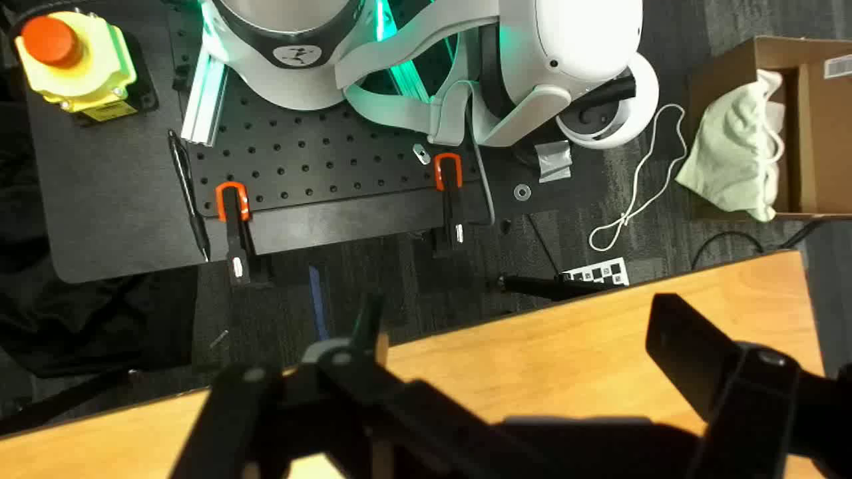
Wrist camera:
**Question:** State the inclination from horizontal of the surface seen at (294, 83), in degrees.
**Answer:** 85

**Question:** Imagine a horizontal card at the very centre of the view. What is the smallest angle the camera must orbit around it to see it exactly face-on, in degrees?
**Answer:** 9

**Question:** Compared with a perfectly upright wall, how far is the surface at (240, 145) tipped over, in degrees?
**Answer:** 82

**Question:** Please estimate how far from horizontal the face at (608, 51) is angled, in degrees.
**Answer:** 27

